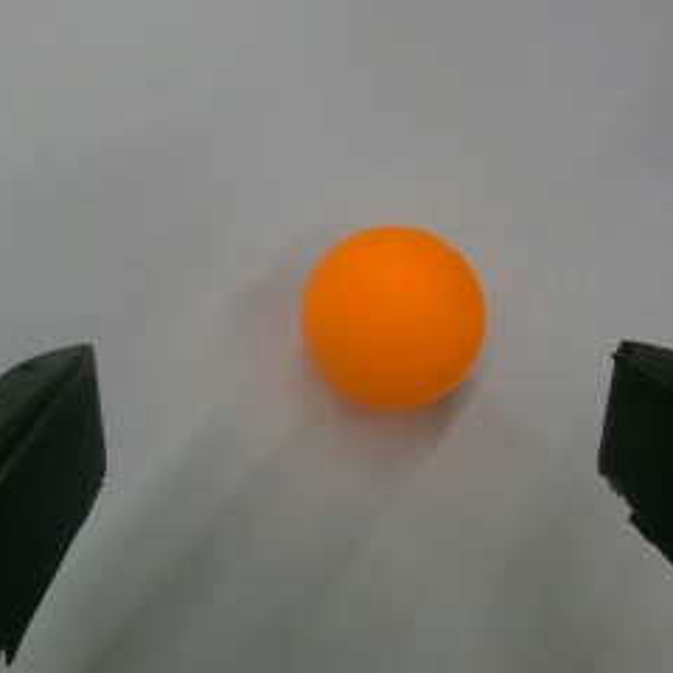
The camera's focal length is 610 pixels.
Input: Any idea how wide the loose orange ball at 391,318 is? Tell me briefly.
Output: Something like 3.8 cm.
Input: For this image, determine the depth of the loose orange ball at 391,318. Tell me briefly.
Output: 11.8 cm, roughly.
